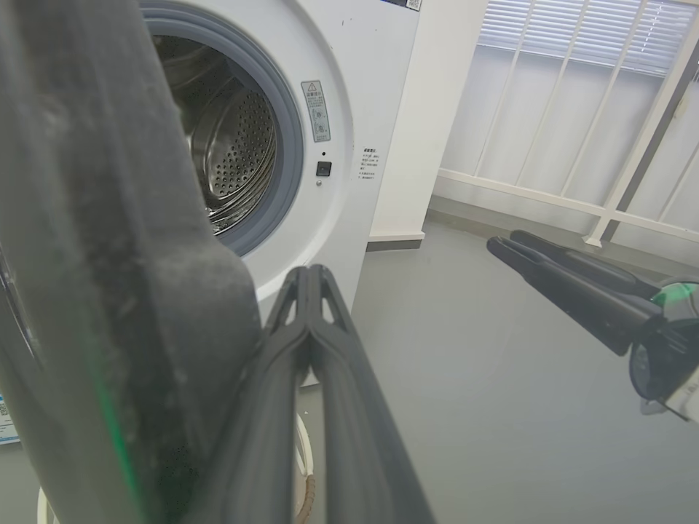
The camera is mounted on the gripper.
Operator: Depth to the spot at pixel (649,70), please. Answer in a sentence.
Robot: The distance between the lens and the spot at pixel (649,70) is 1.499 m.
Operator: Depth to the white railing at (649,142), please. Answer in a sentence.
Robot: The distance between the lens and the white railing at (649,142) is 1.601 m.
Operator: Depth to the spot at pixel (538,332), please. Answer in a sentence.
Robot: The distance between the lens and the spot at pixel (538,332) is 1.138 m.
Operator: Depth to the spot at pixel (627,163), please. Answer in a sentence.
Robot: The distance between the lens and the spot at pixel (627,163) is 1.661 m.
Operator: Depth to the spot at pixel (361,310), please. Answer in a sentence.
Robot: The distance between the lens and the spot at pixel (361,310) is 1.074 m.
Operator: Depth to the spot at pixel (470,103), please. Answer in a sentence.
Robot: The distance between the lens and the spot at pixel (470,103) is 1.792 m.
